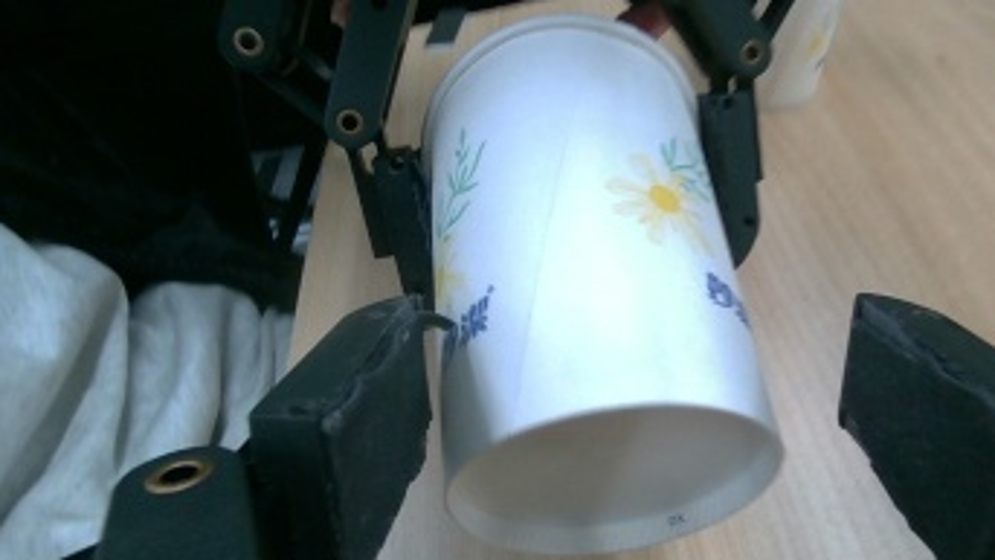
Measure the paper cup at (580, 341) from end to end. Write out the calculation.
Physical size ≈ 10.4 cm
Opposite edges: (503, 29), (632, 547)
Size in pixels = sqrt((632 - 503)^2 + (547 - 29)^2) = 534 px
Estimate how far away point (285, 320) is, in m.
0.338
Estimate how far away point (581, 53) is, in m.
0.121
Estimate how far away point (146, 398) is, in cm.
24.5
